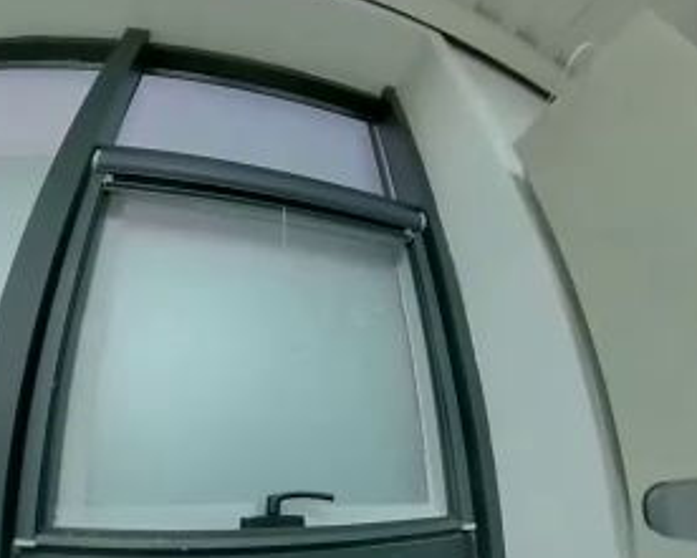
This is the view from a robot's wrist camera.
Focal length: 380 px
Input: How far does the camera sit from the handle at (271, 518)?
Output: It's 54.2 cm away.
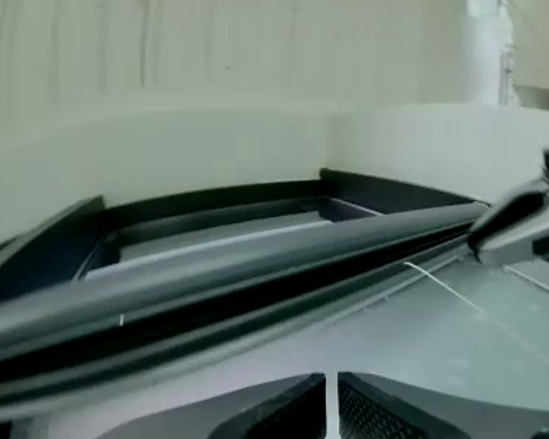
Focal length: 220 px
Input: How far does the camera sit from point (527, 247)?
Output: It's 10.7 cm away.
